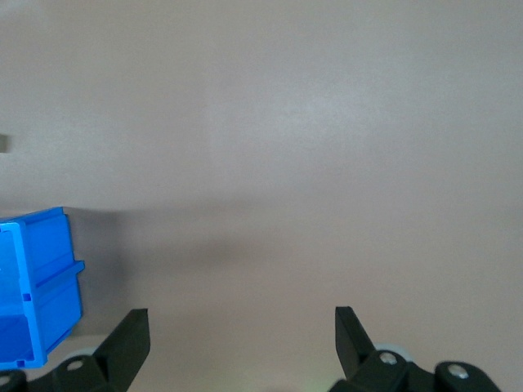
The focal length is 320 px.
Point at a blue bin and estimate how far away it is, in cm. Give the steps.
Pixel: (41, 305)
Endpoints: (42, 211), (42, 365)
Size in pixels = 365 − 211 = 154 px
Real size ≈ 26.7 cm
Distance = focal length × real size / size in pixels = 320 × 26.7 / 154 = 55.5 cm
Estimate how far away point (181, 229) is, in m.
0.646
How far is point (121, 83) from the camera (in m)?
0.600
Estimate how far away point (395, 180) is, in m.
0.623
